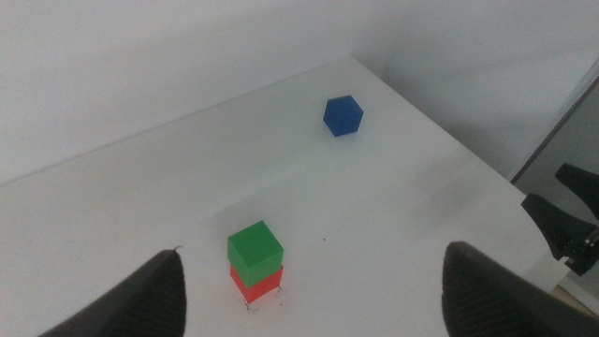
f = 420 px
Along the camera's viewing axis, the green cube seen at [255, 249] is 500mm out.
The left/right gap between the gripper fingers and the green cube seen at [255, 249] measures 56mm left.
